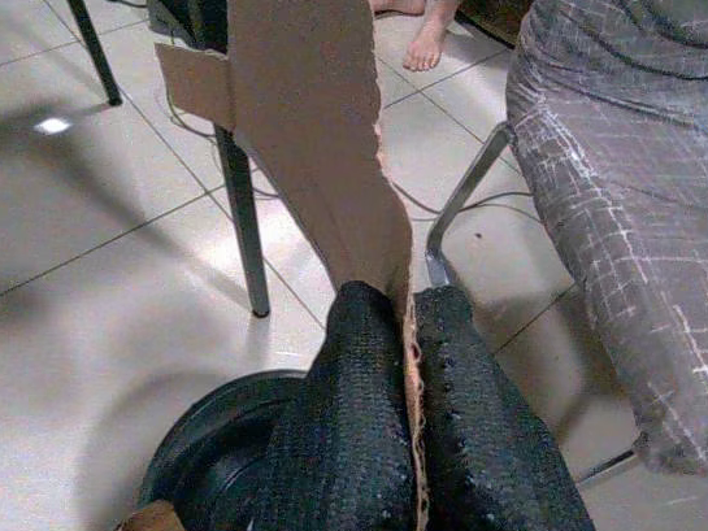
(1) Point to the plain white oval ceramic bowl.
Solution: No plain white oval ceramic bowl visible.
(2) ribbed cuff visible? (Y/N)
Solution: N.
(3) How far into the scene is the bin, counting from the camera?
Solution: About 58 cm.
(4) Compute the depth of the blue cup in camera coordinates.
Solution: Not in frame.
